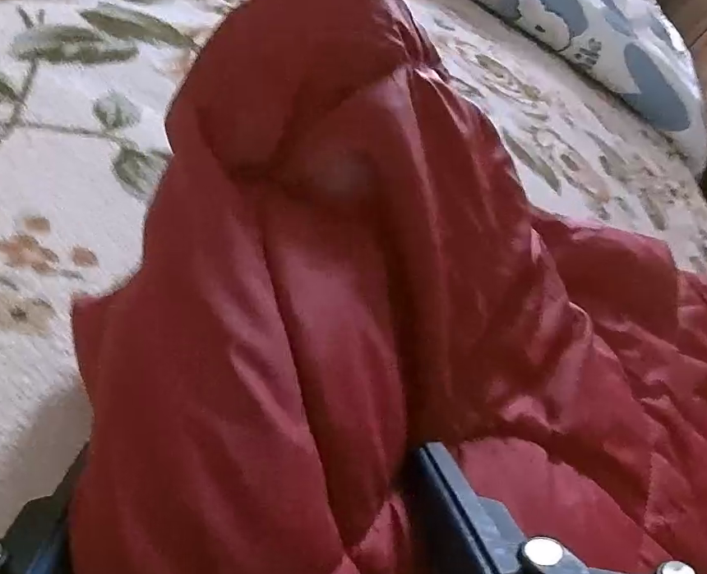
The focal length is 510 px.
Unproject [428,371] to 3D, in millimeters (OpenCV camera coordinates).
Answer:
(18, 19, 117)

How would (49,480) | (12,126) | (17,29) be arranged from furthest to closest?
(17,29)
(12,126)
(49,480)

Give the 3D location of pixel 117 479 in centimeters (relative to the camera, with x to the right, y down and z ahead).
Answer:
(-3.9, 3.3, 7.4)

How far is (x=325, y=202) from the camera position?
0.111 metres

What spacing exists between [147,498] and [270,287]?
45 millimetres

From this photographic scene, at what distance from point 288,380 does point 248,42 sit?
83 mm

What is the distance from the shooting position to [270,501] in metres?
0.077

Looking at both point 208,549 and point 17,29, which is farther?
point 17,29

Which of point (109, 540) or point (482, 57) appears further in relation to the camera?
point (482, 57)

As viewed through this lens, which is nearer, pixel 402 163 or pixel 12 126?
pixel 402 163

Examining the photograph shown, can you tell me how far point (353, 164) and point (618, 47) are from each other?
1.068m

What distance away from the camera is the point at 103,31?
29.7 centimetres

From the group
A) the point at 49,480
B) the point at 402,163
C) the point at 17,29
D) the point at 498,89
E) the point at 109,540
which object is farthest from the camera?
the point at 498,89

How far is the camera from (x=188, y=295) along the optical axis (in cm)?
8.8

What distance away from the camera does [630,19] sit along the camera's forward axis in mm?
923

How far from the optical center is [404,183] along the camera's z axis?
11.4 cm

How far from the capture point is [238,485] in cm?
7.6

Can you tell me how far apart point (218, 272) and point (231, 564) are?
5.2 centimetres

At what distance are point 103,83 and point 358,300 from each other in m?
0.262

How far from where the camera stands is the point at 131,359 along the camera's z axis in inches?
3.27

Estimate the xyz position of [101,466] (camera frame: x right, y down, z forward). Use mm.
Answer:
(-43, 31, 76)

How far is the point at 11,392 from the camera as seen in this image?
160 mm

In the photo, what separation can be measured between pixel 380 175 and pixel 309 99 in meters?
0.024
